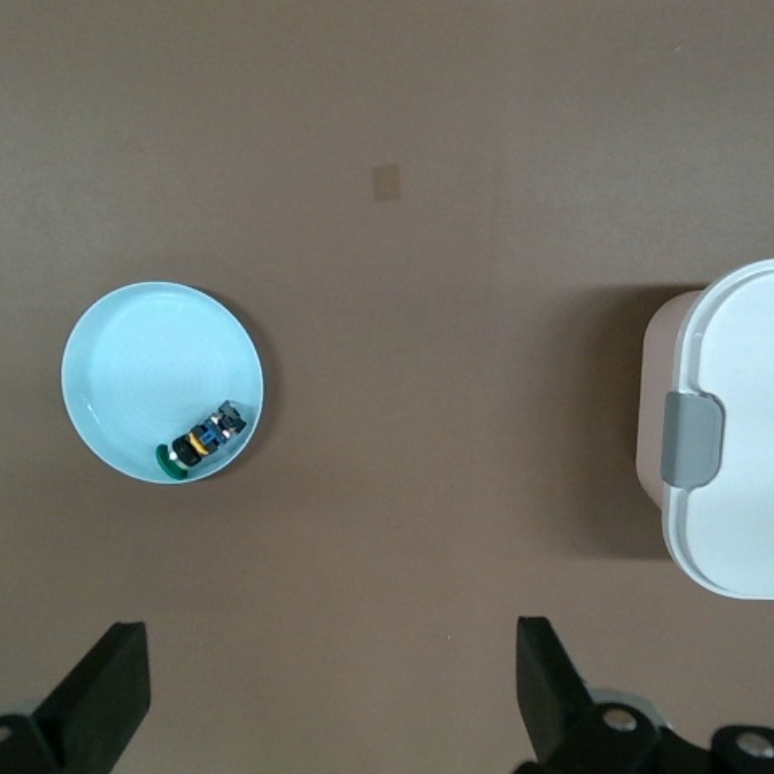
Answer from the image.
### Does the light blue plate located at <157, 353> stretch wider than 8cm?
Yes.

